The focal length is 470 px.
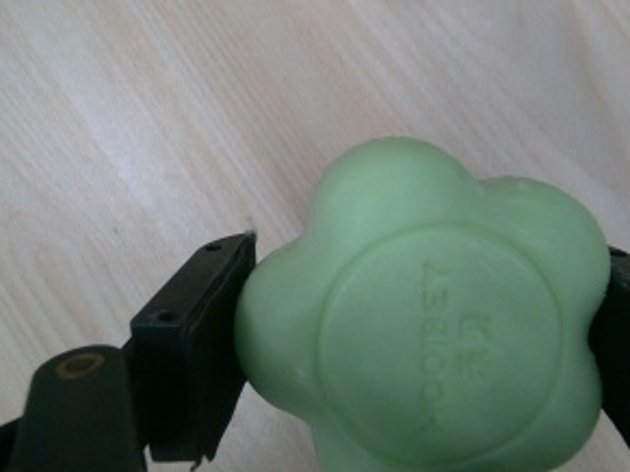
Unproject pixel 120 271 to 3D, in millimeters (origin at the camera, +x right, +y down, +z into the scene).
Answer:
(-62, 12, 159)

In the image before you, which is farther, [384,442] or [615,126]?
[615,126]

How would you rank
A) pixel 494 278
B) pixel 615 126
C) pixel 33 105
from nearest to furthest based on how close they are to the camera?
pixel 494 278
pixel 615 126
pixel 33 105

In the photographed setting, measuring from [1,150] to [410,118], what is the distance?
0.133 meters

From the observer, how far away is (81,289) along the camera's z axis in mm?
161

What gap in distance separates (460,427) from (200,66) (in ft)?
0.438

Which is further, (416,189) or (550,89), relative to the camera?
(550,89)

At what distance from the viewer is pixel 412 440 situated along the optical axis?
70 millimetres

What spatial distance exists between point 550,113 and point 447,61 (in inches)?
1.46

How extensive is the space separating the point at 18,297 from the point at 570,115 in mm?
188

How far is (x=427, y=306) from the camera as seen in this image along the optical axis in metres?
0.067

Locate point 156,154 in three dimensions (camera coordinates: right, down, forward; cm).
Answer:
(-5.0, -2.6, 15.7)

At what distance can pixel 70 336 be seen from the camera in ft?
0.529

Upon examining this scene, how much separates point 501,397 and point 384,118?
0.334ft

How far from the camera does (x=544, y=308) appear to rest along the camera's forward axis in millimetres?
67

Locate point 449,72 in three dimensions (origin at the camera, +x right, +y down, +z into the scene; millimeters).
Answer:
(43, -52, 146)

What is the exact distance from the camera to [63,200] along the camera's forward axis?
161mm

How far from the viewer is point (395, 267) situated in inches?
2.66

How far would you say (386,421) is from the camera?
7.0cm

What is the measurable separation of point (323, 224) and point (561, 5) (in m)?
0.126

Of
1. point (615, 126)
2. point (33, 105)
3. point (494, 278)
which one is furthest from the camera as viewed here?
point (33, 105)

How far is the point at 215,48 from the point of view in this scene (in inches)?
6.09
